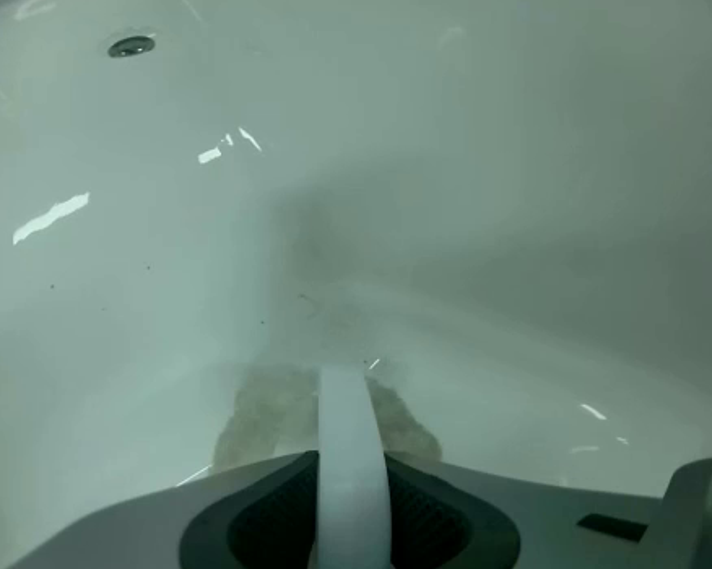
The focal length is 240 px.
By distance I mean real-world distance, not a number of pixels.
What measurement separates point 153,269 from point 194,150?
126 mm

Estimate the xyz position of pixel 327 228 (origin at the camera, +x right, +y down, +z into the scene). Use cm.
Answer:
(-2.5, -5.0, 21.9)

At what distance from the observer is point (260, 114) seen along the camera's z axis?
0.23 m

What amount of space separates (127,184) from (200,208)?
0.07 m

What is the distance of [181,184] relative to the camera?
19.1cm

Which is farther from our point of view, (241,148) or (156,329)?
(241,148)

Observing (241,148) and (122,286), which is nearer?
(122,286)

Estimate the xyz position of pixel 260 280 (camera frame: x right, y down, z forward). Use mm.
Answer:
(-77, -5, 195)

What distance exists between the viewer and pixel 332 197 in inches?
8.84

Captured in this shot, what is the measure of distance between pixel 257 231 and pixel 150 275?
9.5 cm

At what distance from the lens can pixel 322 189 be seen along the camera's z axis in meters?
0.23

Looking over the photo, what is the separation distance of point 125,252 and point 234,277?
0.307ft

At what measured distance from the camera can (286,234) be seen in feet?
0.70

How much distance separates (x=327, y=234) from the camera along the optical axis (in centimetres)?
21.7

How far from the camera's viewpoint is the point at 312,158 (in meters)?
0.23

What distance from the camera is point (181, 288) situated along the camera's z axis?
0.548 feet
